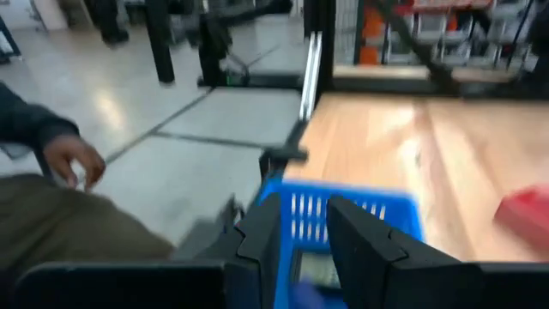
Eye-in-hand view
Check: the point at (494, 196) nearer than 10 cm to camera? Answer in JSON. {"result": false}
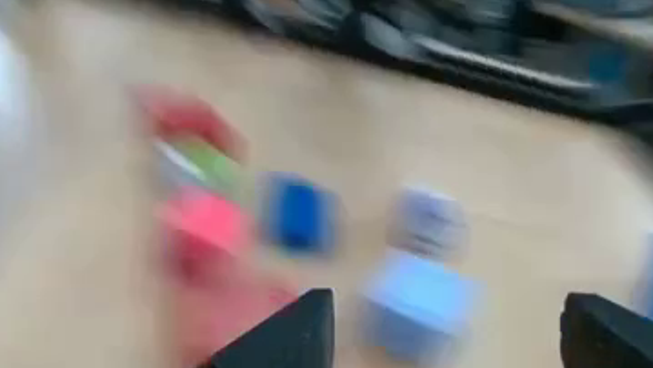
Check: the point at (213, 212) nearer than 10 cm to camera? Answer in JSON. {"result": false}
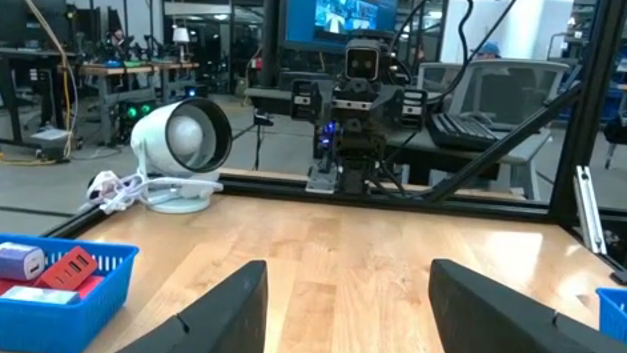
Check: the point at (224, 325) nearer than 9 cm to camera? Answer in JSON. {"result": true}
